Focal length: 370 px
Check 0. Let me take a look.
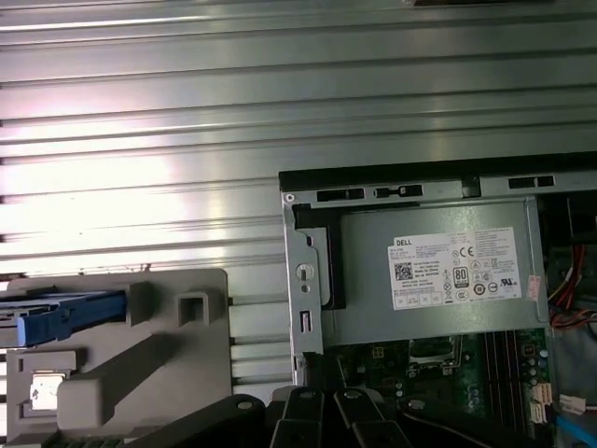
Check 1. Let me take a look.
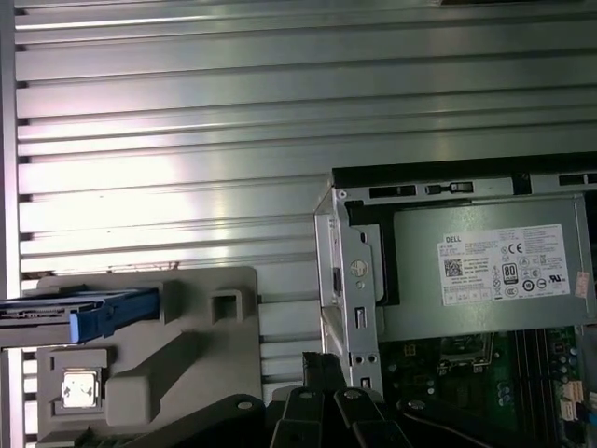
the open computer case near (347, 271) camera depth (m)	0.202
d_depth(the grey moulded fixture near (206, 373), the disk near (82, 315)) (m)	0.152
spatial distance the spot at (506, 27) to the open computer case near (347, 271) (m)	0.367
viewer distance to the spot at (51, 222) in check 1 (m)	0.373
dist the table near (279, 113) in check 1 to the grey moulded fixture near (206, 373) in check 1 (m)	0.273
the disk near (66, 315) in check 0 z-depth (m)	0.242
